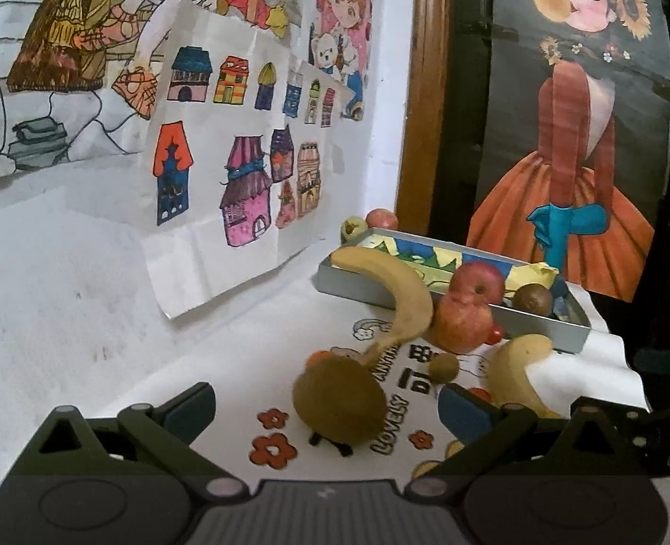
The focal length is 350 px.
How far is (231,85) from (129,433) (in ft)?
0.971

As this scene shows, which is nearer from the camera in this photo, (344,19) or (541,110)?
(344,19)

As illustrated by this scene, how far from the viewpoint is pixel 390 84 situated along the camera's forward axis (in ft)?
2.186

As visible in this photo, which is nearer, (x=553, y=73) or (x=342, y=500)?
(x=342, y=500)

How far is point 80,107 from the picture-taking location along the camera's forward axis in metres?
0.152

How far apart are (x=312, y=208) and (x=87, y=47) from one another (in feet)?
1.225

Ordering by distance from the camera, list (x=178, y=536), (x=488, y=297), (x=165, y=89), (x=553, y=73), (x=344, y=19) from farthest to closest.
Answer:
(x=553, y=73)
(x=344, y=19)
(x=488, y=297)
(x=165, y=89)
(x=178, y=536)

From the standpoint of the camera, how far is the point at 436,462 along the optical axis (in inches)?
8.00

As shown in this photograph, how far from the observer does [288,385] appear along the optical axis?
268mm

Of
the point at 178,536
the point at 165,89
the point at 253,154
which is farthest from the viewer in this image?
the point at 253,154

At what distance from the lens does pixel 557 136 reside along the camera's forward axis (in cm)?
74.2

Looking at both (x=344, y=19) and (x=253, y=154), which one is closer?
(x=253, y=154)

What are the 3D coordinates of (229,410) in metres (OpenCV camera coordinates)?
(-0.077, 0.100, 0.231)

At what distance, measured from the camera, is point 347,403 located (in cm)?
20.6

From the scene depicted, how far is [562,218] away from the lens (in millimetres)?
807

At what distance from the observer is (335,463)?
199 mm

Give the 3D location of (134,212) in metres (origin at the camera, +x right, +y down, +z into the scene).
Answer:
(-0.144, -0.046, 0.220)

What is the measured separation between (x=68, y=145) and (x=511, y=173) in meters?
0.939

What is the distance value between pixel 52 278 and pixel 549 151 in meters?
1.015

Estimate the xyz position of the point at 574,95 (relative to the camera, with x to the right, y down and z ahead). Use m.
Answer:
(0.644, -0.493, 0.683)

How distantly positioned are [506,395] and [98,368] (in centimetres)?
32.5

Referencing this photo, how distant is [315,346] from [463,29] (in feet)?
3.002

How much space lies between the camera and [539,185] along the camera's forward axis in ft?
2.637
